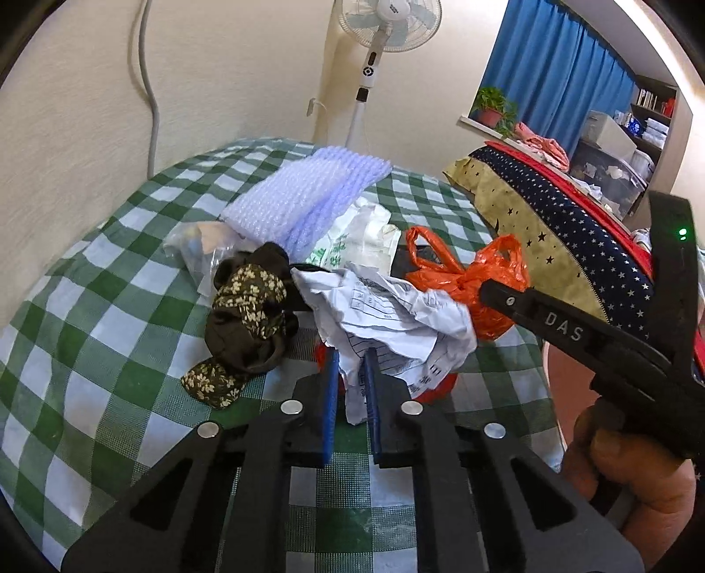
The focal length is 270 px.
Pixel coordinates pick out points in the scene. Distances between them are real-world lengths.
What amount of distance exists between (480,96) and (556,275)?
1.44 m

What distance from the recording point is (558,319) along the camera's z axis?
91mm

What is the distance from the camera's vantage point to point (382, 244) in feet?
0.68

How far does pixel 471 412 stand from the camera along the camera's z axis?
15.6cm

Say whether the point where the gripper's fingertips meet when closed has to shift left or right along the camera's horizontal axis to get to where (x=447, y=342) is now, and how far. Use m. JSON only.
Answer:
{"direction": "right", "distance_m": 0.046}

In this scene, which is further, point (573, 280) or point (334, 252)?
point (573, 280)

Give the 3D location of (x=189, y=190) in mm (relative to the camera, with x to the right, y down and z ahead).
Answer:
(-184, -110, 254)

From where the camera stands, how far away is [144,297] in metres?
0.15

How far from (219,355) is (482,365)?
18.1cm

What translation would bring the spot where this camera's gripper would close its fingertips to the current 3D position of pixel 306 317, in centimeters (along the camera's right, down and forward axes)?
(-3.1, -1.5, 5.5)

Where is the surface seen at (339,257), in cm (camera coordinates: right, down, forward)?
(-1.1, -2.4, 21.4)

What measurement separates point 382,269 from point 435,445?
151 millimetres

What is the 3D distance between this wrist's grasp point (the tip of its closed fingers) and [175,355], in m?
0.11

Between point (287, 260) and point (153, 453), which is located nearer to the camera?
point (153, 453)

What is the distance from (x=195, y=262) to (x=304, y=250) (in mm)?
81

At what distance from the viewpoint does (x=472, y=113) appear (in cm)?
135.7

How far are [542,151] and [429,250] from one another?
1.68m

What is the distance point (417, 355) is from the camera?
0.381ft

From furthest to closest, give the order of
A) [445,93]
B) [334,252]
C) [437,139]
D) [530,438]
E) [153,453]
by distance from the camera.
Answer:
[437,139], [445,93], [334,252], [530,438], [153,453]

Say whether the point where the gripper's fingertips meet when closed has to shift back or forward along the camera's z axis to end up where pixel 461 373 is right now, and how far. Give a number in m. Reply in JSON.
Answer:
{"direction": "forward", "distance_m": 0.049}

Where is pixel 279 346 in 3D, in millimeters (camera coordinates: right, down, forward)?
(-39, 31, 139)

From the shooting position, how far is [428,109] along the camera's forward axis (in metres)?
1.18

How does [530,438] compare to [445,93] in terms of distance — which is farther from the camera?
[445,93]

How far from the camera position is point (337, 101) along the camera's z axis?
1185mm

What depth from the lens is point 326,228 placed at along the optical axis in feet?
0.66

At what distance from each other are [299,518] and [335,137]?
154.3cm

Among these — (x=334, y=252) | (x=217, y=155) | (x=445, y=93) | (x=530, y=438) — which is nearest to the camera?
(x=530, y=438)
